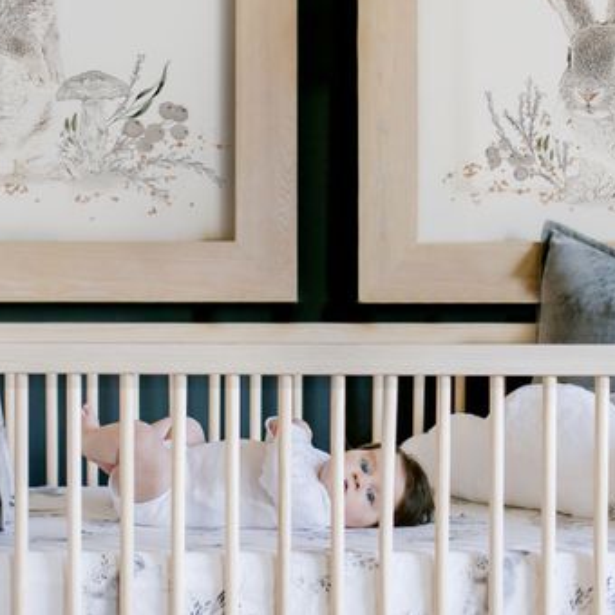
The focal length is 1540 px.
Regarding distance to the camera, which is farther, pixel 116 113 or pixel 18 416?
pixel 116 113

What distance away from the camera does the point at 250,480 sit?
1.95 meters

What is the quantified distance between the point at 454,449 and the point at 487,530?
0.32 metres

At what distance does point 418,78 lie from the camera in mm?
2381

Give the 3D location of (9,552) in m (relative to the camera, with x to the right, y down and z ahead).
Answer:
(-0.34, 0.28, 1.79)

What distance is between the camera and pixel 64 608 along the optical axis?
1746 mm

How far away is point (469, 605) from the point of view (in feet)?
5.71

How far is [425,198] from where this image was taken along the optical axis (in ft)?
7.85

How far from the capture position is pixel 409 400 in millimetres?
2483

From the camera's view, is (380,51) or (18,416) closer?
(18,416)

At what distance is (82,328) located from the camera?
231cm

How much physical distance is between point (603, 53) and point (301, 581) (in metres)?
1.06

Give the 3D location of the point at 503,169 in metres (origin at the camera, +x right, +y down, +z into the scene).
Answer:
(0.30, -0.21, 2.39)

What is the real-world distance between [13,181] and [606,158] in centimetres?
92

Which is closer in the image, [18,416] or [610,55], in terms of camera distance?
[18,416]

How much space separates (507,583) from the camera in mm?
1741

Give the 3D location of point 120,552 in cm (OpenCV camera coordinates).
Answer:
(-21, 28, 174)

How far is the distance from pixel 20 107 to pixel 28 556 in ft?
2.89

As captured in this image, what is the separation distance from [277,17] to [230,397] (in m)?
0.90

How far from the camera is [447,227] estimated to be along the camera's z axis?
2394 mm

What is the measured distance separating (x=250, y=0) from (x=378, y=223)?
391 mm
